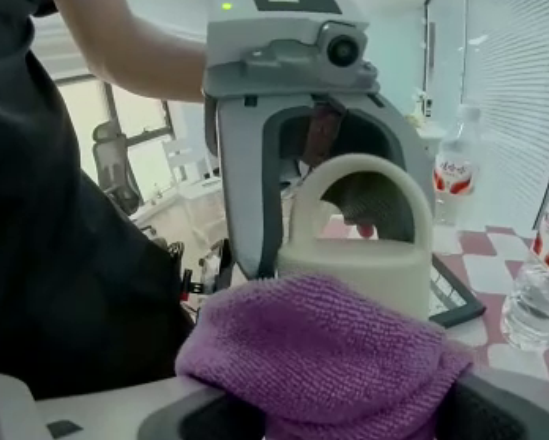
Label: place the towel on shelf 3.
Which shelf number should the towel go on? The towel should go on shelf 3.
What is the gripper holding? A purple cloth
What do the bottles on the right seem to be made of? Clear plastic
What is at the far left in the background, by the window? It is an office chair.
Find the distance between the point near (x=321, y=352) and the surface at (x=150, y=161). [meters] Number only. 3.21
